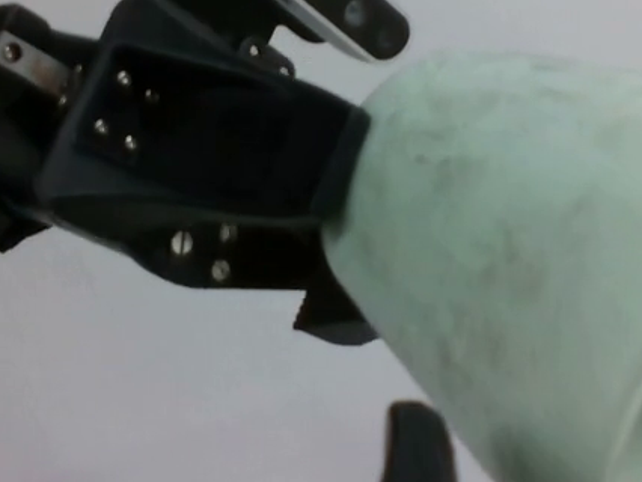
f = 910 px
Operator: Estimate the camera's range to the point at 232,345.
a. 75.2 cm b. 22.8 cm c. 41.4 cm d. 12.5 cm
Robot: a
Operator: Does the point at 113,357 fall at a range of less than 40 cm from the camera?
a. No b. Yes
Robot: a
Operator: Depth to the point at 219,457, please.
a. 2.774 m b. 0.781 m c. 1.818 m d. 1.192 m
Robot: b
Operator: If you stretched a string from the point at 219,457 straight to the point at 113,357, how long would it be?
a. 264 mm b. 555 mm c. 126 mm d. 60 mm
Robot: c
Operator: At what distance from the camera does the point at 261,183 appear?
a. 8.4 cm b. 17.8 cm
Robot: b
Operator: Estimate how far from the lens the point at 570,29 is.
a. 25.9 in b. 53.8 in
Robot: a
